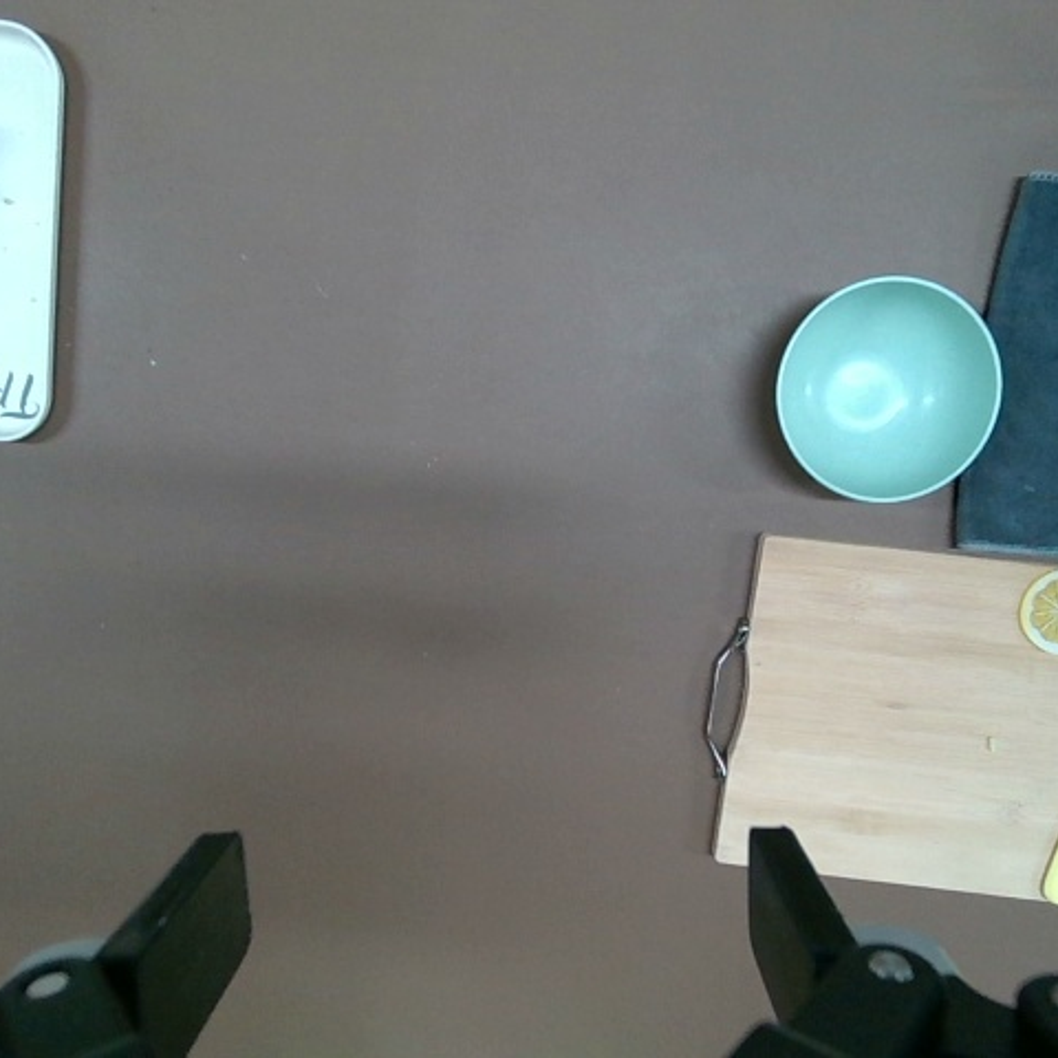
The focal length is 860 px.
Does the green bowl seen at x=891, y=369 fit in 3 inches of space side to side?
no
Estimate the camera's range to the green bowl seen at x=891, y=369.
21.5 inches
